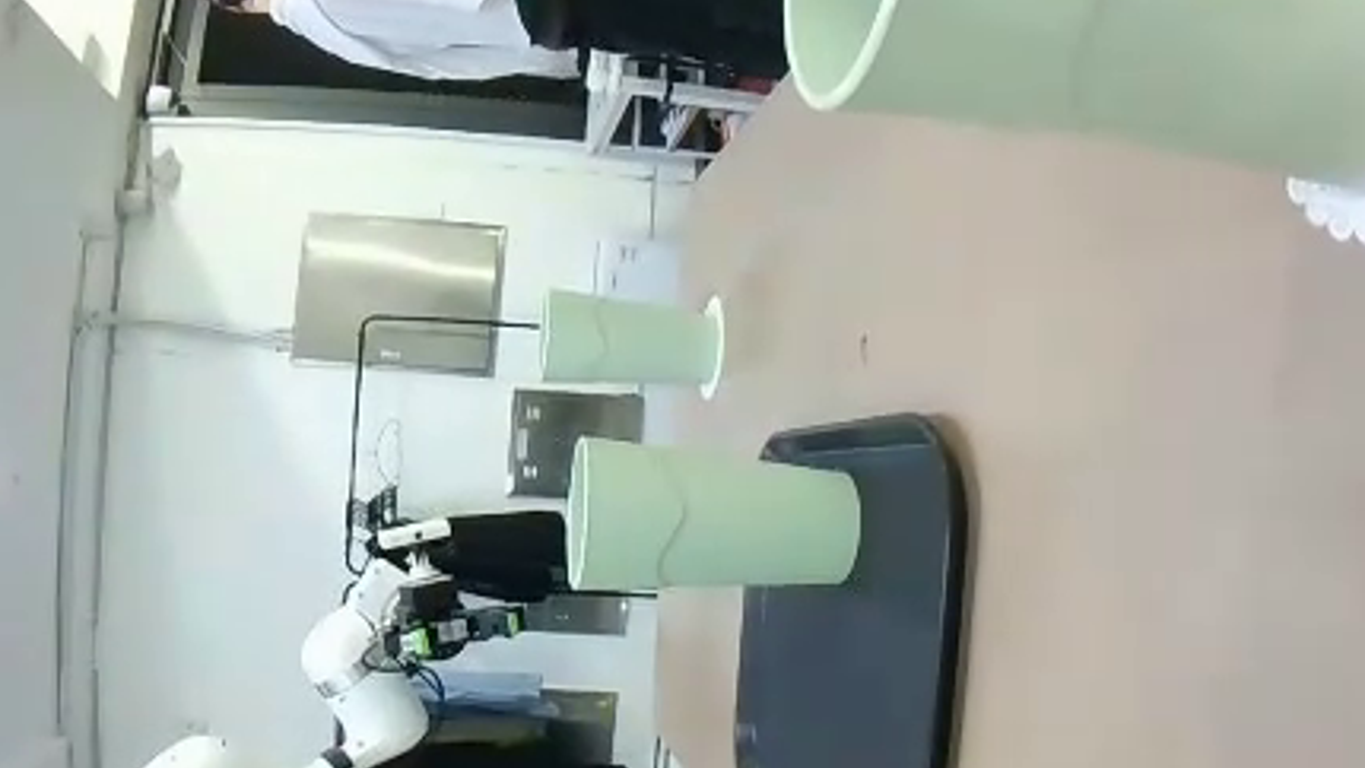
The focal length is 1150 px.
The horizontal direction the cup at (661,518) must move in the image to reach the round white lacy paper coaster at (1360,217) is right.
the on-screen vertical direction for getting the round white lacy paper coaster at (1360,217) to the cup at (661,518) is down
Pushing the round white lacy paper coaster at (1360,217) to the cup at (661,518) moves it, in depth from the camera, farther
